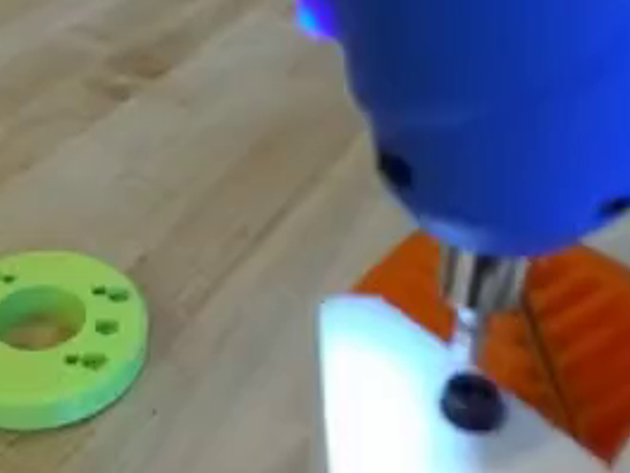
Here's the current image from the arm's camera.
(1) How far away from the viewer does the point at (235, 94) sit? (Unit: inches)
Solution: 21.9 inches
(2) Taking depth into account, what's the distance between the point at (235, 94) and the point at (447, 96)? (Unit: inches)
Solution: 19.2 inches
(3) How far is the point at (559, 56) away from the point at (480, 108)? (Unit: inches)
Solution: 0.3 inches
(4) Of the two, the point at (175, 118) and the point at (480, 108), which is closest to the camera?
Solution: the point at (480, 108)
(5) What distance separates the point at (175, 118) from the point at (423, 15)? (Unit: inches)
Solution: 18.3 inches
(6) Depth estimate for the point at (423, 15), please. (Unit: inches)
Solution: 2.9 inches
